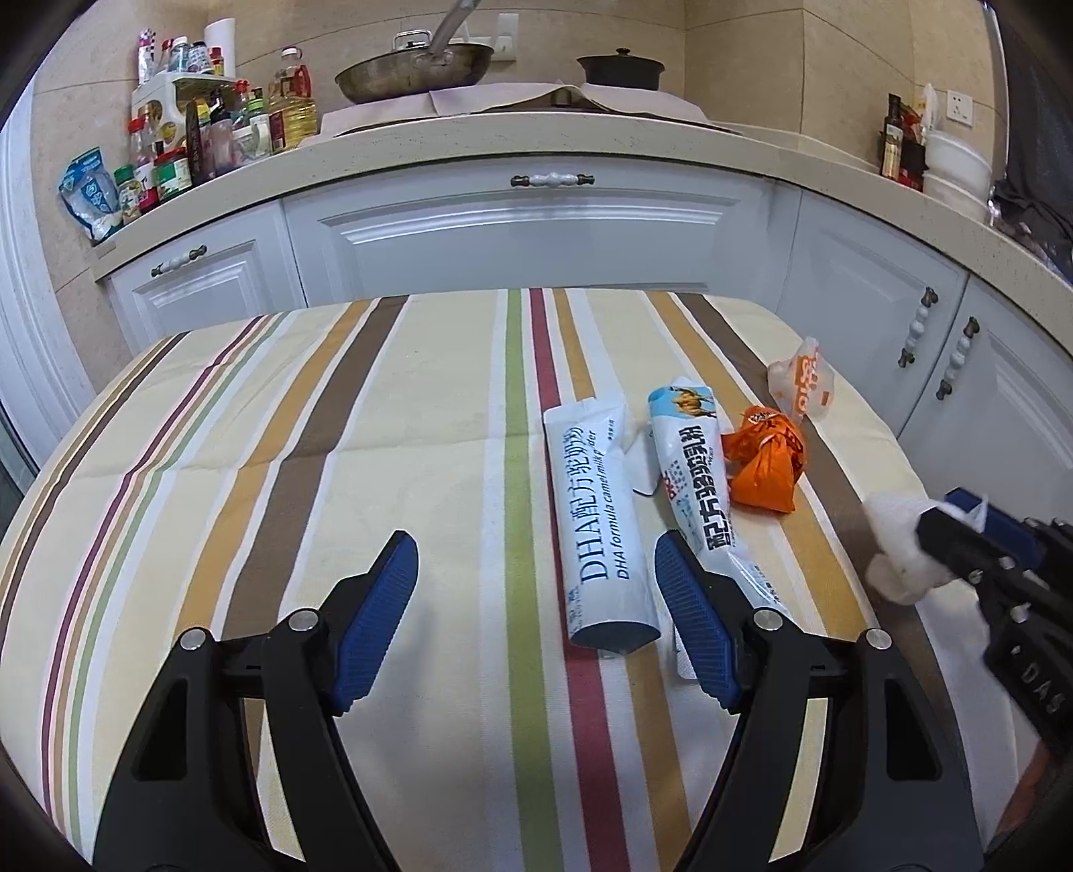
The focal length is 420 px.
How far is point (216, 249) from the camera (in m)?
0.436
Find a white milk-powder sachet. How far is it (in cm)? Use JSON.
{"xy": [601, 530], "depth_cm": 13.8}
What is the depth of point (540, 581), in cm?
15.5
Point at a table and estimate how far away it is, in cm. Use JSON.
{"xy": [269, 430], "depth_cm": 22.5}
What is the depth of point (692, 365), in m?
0.271
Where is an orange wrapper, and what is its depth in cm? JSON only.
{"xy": [765, 460], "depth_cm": 15.8}
